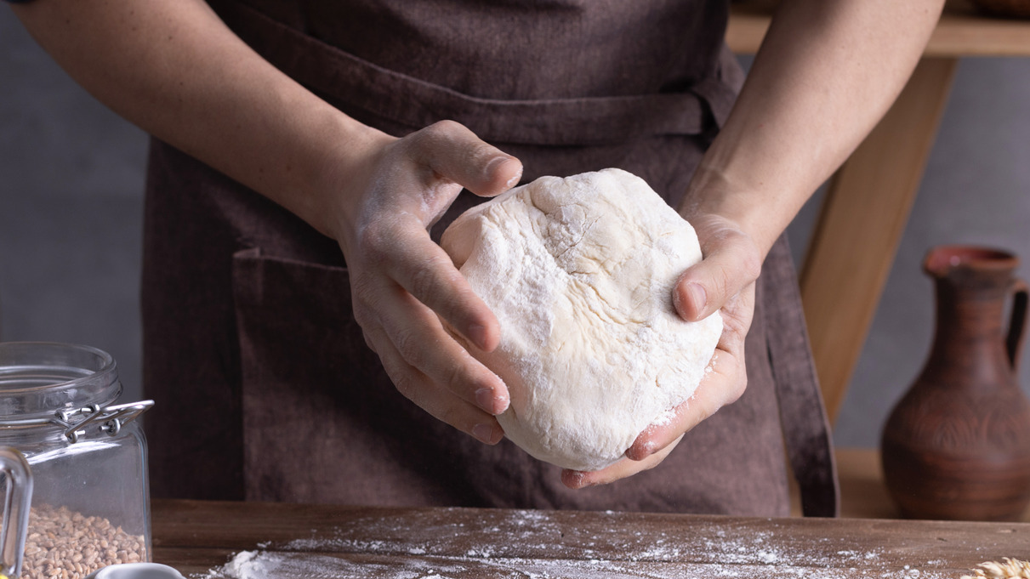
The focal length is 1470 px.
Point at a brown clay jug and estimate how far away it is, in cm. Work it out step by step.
Location: (970, 400)
Opposite edges: (958, 517), (980, 248)
Span in the image = √((980 - 958)² + (517 - 248)²) = 270 px
Actual span ≈ 25.8 cm
Depth = focal length · actual span / span in the image = 1470 · 25.8 / 270 = 140.5 cm
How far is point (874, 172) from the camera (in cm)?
149.9
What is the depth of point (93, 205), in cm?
176.3
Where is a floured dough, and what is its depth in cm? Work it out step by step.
Location: (584, 310)
Opposite edges: (557, 177), (614, 460)
Span in the image = √((614 - 557)² + (460 - 177)²) = 289 px
Actual span ≈ 17.5 cm
Depth = focal length · actual span / span in the image = 1470 · 17.5 / 289 = 89.0 cm
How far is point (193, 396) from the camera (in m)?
1.104
